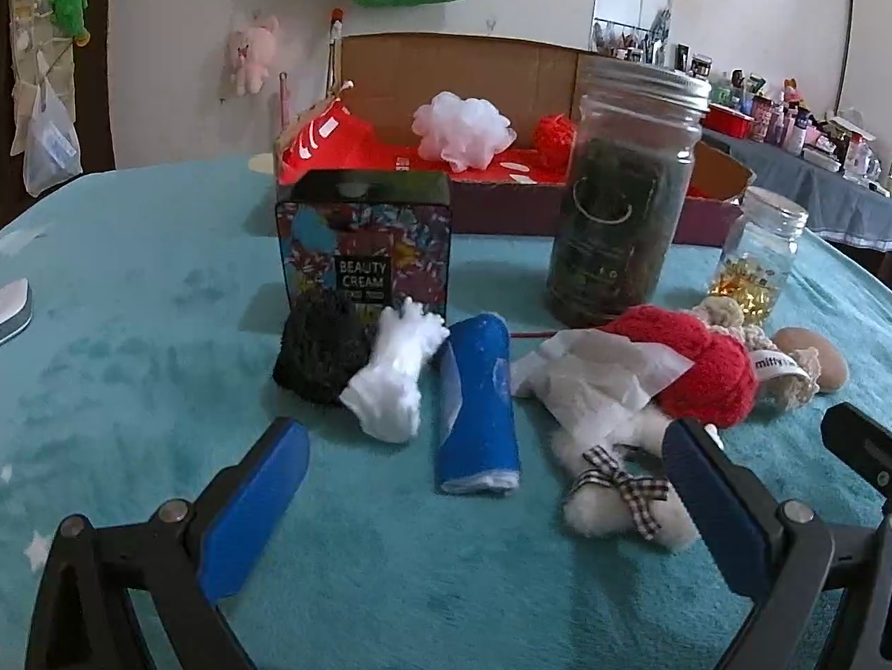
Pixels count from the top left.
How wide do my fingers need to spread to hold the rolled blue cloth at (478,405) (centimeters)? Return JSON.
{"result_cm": 2.5}

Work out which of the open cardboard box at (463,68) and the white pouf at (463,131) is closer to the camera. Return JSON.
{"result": "white pouf"}

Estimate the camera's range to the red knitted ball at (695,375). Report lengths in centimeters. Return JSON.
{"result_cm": 14.6}

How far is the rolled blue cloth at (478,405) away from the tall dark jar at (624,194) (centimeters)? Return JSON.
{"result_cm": 10.4}

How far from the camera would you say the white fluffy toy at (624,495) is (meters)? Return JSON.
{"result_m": 0.113}

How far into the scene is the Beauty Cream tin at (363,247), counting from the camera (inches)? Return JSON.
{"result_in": 6.2}

